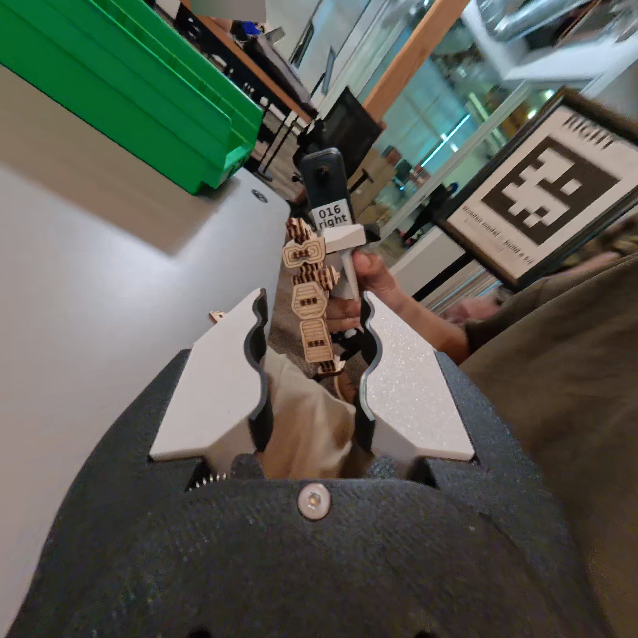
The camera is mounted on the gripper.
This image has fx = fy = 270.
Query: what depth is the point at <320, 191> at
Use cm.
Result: 28.7 centimetres
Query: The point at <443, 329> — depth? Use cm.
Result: 34.7 centimetres
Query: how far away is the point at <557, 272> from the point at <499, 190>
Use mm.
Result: 710 millimetres
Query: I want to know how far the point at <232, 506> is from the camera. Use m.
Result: 0.049 metres
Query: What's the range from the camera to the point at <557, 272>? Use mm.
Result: 1023 millimetres
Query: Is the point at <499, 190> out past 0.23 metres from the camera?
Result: yes
